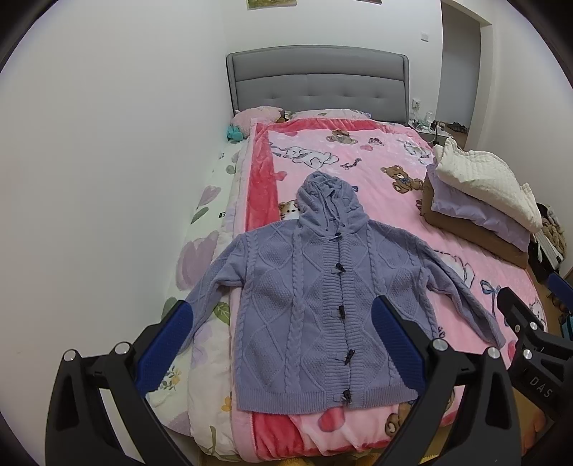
checking depth order, the point at (344, 120) or the point at (272, 185) nearer the camera?
point at (272, 185)
Is the point at (219, 74) nearer the camera than the point at (267, 179) is?
Nope.
Do you see a pink cartoon blanket anywhere?
Yep.
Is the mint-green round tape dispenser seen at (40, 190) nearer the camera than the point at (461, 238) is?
Not found.
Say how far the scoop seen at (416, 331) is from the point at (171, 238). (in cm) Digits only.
Not visible.
